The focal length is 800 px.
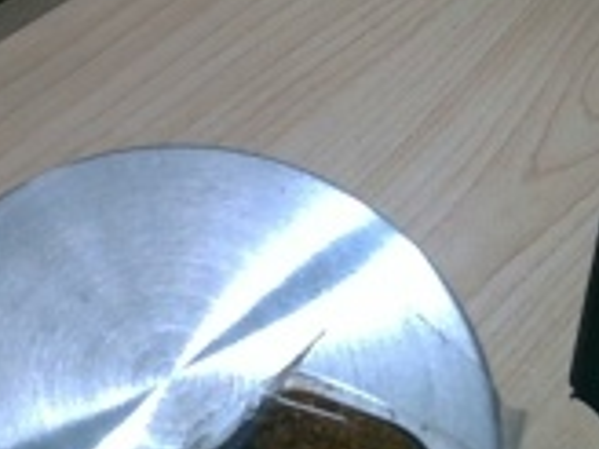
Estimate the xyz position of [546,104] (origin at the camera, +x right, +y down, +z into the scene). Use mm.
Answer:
(72, -37, 261)

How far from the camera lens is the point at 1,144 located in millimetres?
233

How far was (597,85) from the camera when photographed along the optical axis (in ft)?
0.878

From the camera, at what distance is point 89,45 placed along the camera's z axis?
265 mm

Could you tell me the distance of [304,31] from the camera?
27.6 centimetres

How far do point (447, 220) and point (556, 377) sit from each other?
0.050 metres

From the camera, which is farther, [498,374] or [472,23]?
[472,23]

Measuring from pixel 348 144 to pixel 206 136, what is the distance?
0.042m

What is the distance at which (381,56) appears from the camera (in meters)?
0.271

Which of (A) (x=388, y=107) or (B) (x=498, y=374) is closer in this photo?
(B) (x=498, y=374)

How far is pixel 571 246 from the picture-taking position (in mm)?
225

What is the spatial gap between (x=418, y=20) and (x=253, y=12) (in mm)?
55

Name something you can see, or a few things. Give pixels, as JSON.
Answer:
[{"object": "steel-lidded jar", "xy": [173, 399]}]

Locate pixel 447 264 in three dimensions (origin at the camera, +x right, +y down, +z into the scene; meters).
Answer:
(0.036, 0.010, 0.219)

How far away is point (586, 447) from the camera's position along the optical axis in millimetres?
190

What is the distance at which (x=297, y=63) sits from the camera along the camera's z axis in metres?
0.265

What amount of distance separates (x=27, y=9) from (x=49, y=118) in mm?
60
